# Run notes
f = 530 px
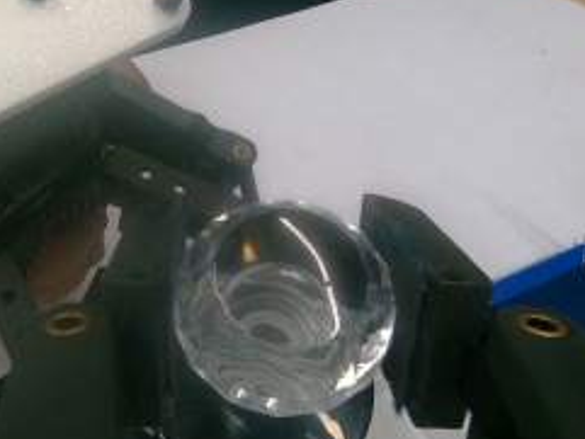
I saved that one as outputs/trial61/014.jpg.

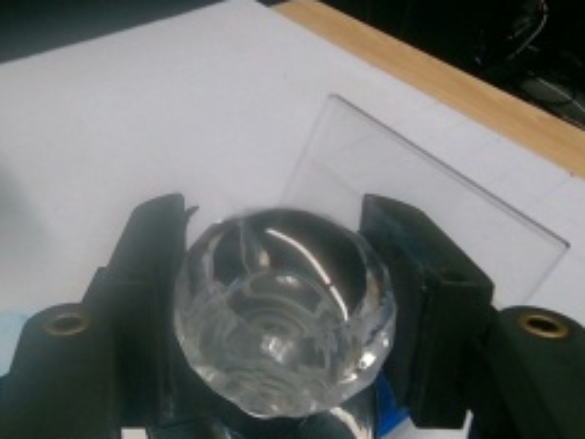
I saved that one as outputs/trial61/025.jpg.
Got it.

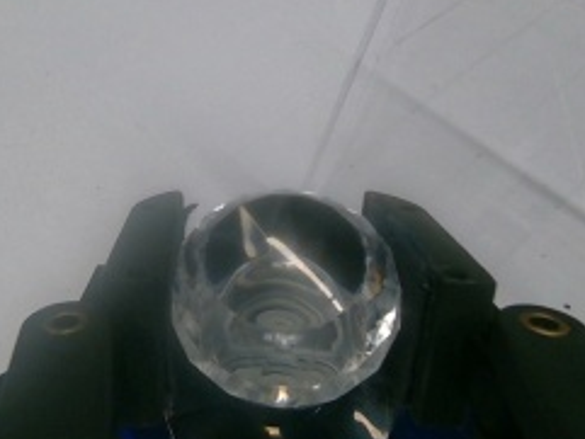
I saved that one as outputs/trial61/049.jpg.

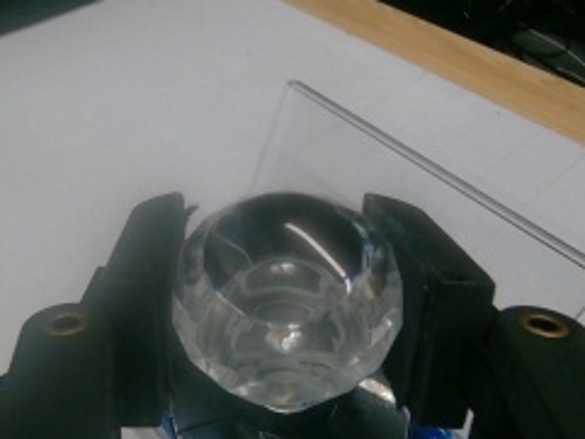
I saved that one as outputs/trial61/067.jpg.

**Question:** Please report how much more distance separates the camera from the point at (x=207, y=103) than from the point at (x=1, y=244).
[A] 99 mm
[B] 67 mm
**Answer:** [A]

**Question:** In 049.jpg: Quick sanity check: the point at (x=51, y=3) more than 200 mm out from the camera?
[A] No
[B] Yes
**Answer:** [B]

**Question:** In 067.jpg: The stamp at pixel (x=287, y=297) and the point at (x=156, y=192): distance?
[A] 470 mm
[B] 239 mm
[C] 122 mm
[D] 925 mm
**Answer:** [B]

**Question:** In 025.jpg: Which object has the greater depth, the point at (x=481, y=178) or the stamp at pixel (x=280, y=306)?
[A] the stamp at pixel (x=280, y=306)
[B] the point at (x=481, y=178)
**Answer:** [B]

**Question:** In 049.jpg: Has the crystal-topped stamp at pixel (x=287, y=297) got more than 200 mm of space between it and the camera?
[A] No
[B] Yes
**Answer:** [A]

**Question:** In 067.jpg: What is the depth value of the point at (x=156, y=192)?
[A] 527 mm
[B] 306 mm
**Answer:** [B]

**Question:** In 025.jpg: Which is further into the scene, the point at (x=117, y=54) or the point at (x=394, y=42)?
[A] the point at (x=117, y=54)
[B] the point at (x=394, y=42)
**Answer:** [B]

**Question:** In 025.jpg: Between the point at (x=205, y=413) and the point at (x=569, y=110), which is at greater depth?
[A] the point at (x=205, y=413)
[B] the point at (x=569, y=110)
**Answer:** [B]

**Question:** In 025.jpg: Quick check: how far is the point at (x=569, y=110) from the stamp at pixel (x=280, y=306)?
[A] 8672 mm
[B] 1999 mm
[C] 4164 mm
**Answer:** [B]

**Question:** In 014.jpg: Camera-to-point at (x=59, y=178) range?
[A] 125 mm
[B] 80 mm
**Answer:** [A]

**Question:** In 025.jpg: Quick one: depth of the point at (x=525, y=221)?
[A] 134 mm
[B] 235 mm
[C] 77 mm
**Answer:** [B]

